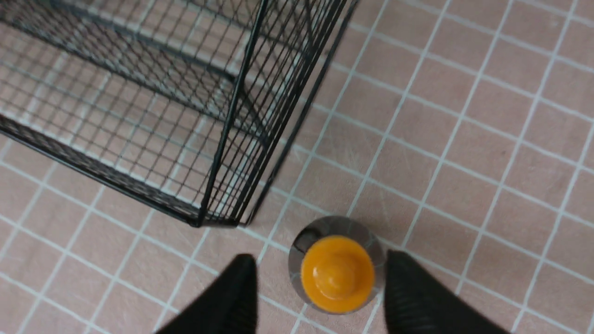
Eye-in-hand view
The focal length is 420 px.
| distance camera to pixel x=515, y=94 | 33.7 centimetres |
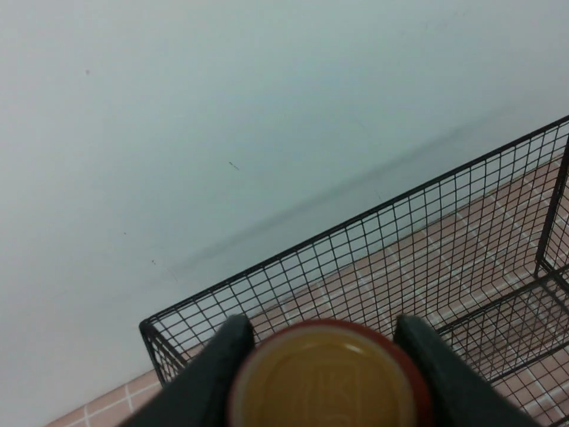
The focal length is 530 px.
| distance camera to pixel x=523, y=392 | 52.3 centimetres |
